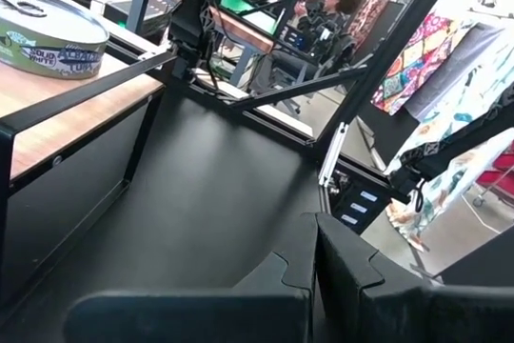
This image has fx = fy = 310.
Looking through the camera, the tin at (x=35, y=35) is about 0.214 meters away.
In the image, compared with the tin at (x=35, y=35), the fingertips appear lower.
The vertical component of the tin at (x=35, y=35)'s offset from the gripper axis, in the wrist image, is 0.074 meters up.
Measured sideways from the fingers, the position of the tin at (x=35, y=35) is 0.188 meters to the left.
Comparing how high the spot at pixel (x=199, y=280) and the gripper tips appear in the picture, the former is lower.
